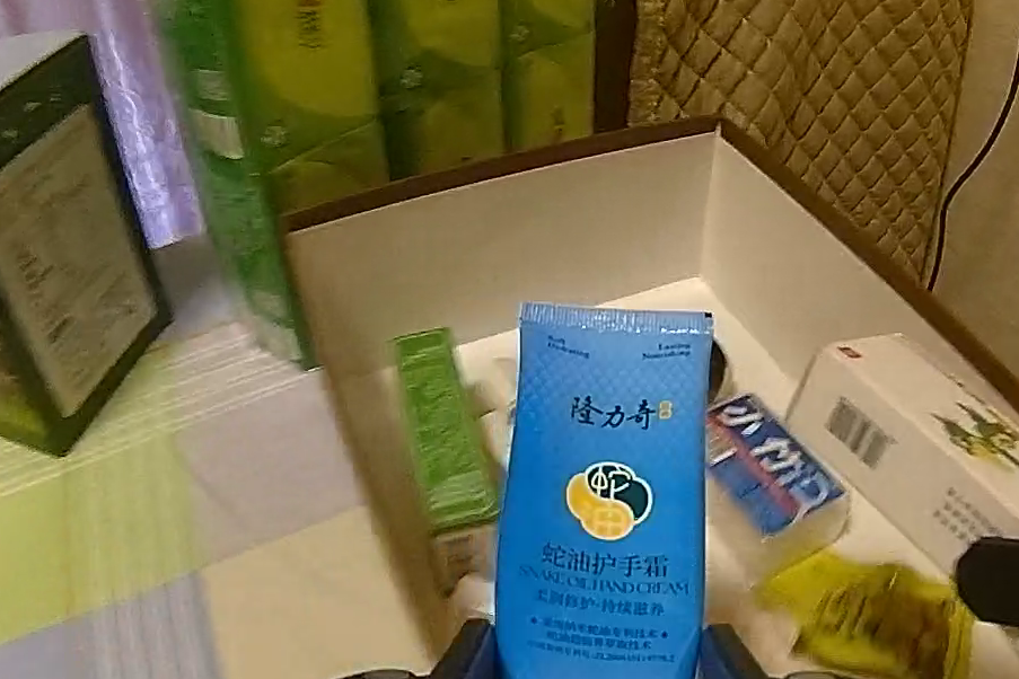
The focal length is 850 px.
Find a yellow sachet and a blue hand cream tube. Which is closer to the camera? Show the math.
Yellow sachet: pixel (879, 626), depth ~ 35.1 cm
Blue hand cream tube: pixel (599, 558), depth ~ 16.4 cm
Depths: 16.4 < 35.1
Closer: blue hand cream tube
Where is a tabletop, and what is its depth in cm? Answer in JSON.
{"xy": [61, 581], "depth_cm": 36.2}
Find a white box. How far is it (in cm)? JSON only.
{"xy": [512, 231], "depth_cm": 43.7}
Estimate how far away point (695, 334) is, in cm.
19.1
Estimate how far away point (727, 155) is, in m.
0.45
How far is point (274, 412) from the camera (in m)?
0.45
